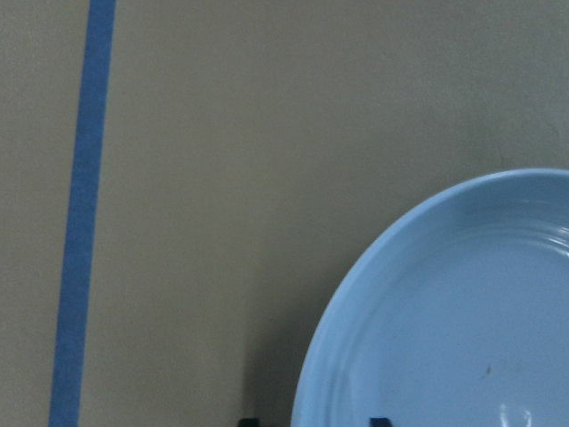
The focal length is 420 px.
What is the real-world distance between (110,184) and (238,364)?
87 millimetres

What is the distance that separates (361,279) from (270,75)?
9.4cm

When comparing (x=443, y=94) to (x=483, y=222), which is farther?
(x=443, y=94)

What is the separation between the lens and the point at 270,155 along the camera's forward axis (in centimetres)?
17.6

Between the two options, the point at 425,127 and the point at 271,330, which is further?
the point at 425,127

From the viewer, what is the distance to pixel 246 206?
0.563 ft

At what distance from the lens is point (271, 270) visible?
0.558 feet

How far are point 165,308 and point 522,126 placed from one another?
0.179 metres

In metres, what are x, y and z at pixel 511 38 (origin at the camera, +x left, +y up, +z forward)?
(-0.108, 0.083, 0.198)

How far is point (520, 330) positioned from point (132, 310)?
156 millimetres

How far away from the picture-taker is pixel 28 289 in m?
0.156

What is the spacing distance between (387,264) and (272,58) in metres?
0.100

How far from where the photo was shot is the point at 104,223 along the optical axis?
0.163 metres

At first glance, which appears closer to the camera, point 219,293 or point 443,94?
point 219,293

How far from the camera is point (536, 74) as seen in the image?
7.82 inches

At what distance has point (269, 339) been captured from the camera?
0.167 meters

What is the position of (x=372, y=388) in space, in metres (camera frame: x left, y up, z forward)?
(-0.034, -0.067, 0.159)

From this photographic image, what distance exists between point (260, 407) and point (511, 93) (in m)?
0.179

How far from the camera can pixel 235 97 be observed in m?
0.177

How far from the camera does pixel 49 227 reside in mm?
160

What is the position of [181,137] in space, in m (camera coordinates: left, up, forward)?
(0.042, 0.031, 0.171)
